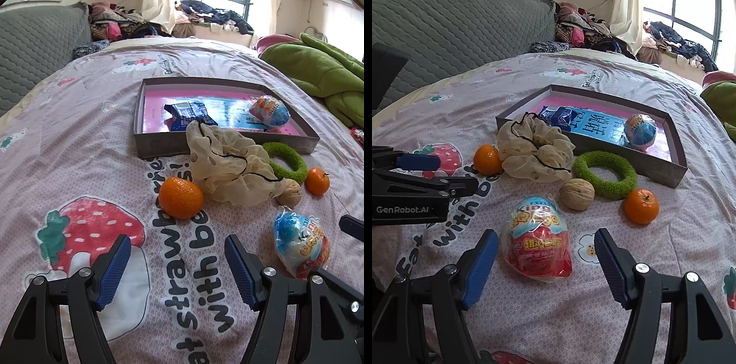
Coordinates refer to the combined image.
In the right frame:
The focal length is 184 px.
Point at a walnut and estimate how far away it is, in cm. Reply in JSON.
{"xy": [577, 194], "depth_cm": 17.4}
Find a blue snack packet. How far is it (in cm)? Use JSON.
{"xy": [558, 115], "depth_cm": 29.0}
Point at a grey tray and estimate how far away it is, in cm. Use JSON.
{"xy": [663, 171], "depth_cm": 21.3}
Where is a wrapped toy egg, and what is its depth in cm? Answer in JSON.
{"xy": [640, 130], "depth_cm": 23.6}
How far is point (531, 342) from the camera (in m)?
0.098
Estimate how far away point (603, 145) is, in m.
0.229
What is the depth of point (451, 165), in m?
0.232
